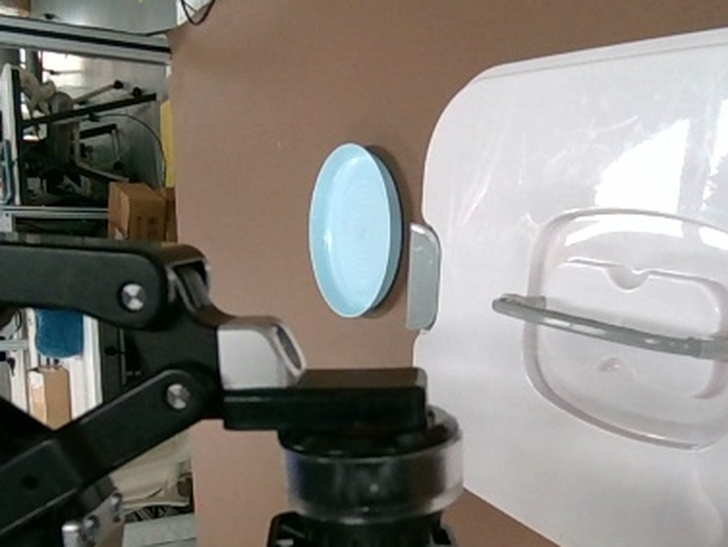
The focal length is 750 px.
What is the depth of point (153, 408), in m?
0.180
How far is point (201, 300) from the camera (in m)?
0.185
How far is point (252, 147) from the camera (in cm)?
107.6
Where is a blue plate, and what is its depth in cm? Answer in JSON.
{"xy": [354, 213], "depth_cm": 81.7}
